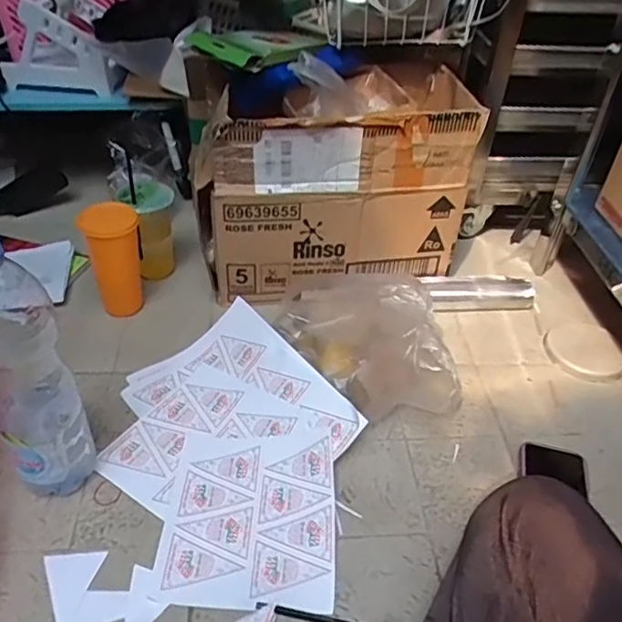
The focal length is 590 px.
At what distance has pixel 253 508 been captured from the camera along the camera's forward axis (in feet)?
2.255

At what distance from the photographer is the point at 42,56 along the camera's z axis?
104.7cm

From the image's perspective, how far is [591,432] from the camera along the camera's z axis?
0.788 meters

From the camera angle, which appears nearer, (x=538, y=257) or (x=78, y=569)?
(x=78, y=569)

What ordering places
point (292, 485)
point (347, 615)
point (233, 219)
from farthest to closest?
1. point (233, 219)
2. point (292, 485)
3. point (347, 615)

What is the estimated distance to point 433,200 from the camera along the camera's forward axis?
0.880 meters

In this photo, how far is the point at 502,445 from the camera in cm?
77.2

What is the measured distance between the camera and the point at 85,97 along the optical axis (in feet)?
3.490

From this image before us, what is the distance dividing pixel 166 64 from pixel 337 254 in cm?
42.5

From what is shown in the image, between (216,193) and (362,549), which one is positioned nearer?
(362,549)

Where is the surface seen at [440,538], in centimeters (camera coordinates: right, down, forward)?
(14.8, 26.0, 67.5)

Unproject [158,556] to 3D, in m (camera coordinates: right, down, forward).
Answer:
(-0.165, 0.266, 0.638)

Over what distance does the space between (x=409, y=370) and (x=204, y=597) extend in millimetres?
347

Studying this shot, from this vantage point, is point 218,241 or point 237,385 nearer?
point 237,385

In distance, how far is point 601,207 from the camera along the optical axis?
2.947 feet

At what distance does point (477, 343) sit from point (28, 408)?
2.057 ft

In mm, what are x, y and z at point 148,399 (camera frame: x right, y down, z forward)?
(-222, 121, 804)

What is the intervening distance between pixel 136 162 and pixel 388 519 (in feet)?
2.516

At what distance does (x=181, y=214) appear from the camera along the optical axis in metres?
1.145

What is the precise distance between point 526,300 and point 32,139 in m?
0.948

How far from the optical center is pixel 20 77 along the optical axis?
3.506 feet

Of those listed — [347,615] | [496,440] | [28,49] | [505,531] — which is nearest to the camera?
[505,531]

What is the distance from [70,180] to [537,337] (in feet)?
2.991
